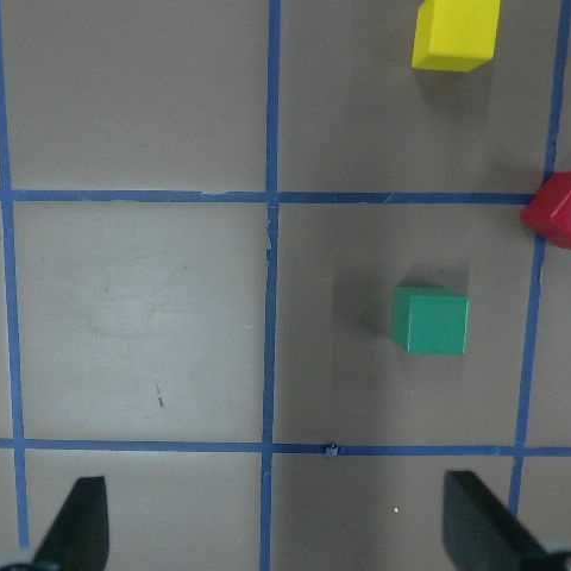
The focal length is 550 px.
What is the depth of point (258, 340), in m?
0.52
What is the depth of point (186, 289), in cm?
50.9
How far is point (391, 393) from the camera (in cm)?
52.1
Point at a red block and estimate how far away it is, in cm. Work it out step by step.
Location: (566, 211)
Edges: (563, 173), (563, 246)
Apparent span = 246 - 173 = 73 px
Physical span ≈ 6.2 cm
Depth = focal length · physical span / apparent span = 550 · 6.2 / 73 = 46.7 cm
